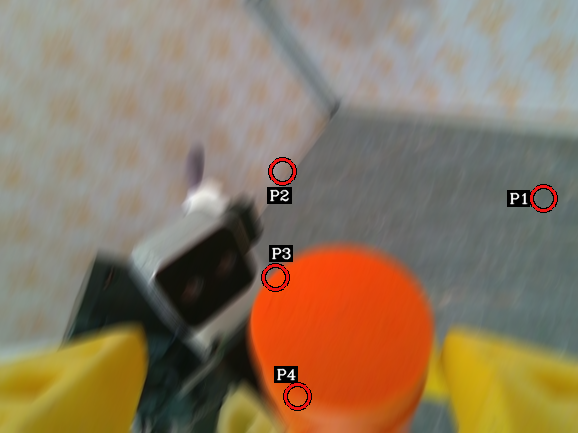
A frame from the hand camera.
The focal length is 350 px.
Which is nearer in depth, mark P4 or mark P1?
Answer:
mark P4
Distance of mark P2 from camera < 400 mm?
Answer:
no
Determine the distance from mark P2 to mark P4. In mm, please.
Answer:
818
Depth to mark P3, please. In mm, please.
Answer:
103
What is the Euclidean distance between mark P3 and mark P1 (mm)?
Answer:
473
